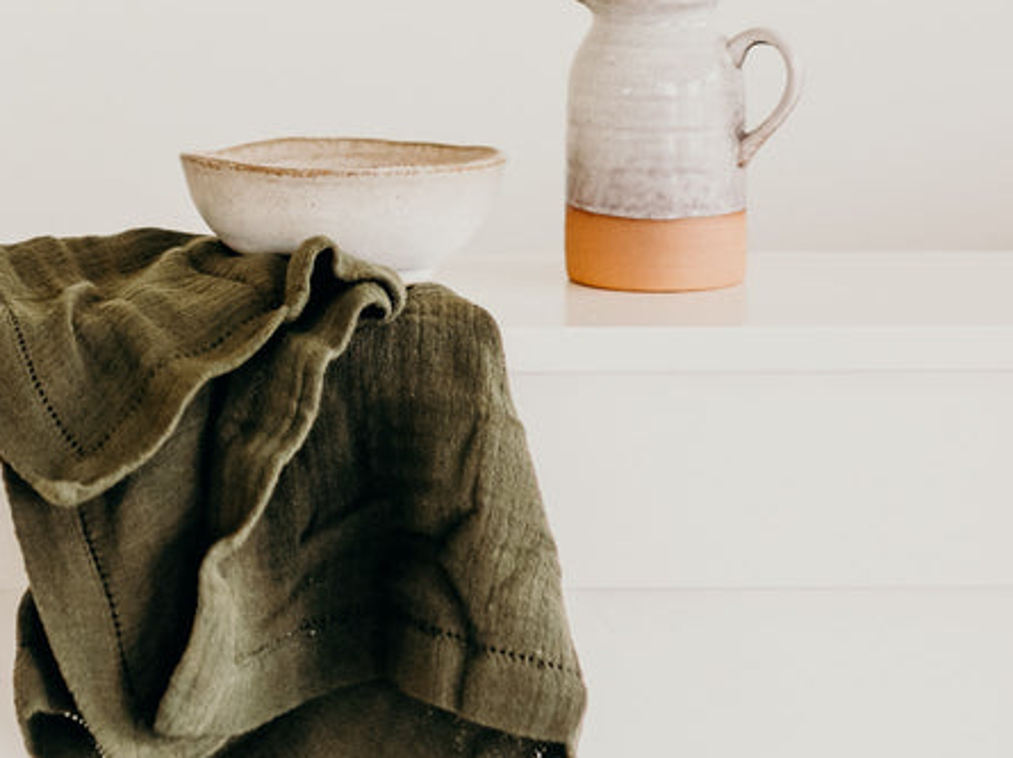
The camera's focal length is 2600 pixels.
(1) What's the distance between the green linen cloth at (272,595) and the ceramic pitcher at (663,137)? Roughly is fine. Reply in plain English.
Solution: Between the green linen cloth at (272,595) and the ceramic pitcher at (663,137), the distance is 1 ft.
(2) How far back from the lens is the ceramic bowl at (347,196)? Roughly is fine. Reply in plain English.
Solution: The ceramic bowl at (347,196) has a depth from the camera of 4 ft.
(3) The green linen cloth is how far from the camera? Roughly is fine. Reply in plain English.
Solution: The green linen cloth lies at roughly 4 ft from the camera.
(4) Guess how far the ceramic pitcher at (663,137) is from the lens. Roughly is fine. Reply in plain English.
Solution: In camera coordinates, the ceramic pitcher at (663,137) has a depth of 4 ft.
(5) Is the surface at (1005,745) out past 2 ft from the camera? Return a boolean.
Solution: True
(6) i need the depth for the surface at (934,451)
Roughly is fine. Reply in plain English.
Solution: Judging by eye, the surface at (934,451) is 4 ft from the camera.
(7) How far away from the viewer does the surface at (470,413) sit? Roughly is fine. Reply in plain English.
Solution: The surface at (470,413) has a depth from the camera of 4 ft.
